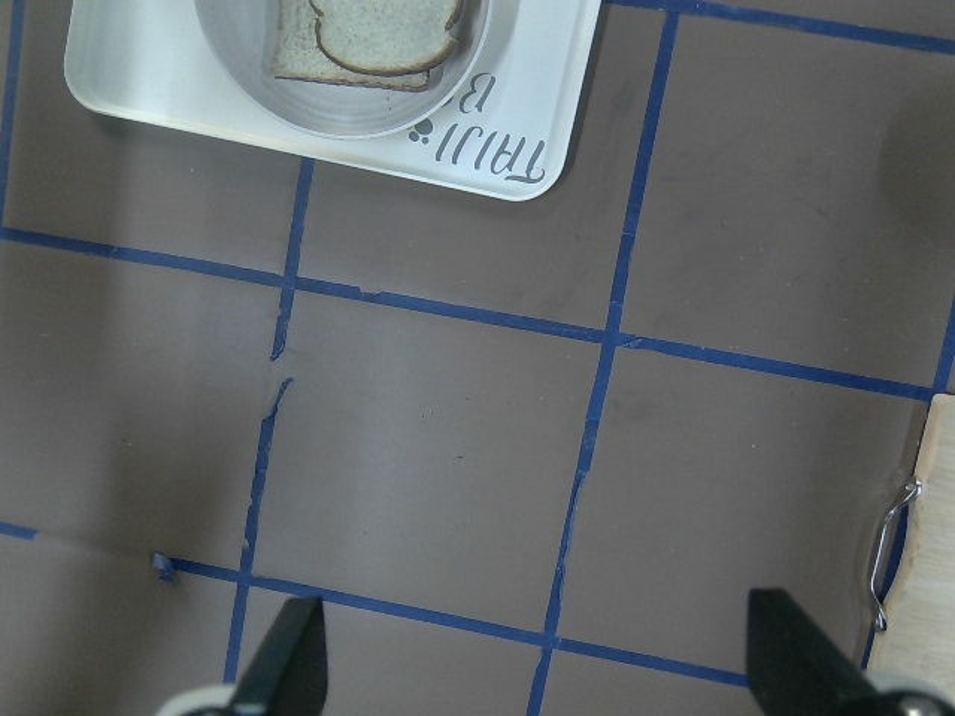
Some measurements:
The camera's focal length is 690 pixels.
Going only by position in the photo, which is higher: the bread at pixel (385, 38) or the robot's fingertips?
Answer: the bread at pixel (385, 38)
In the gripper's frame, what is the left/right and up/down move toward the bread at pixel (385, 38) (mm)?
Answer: 79 left, then 243 up
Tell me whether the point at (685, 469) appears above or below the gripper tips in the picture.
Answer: above
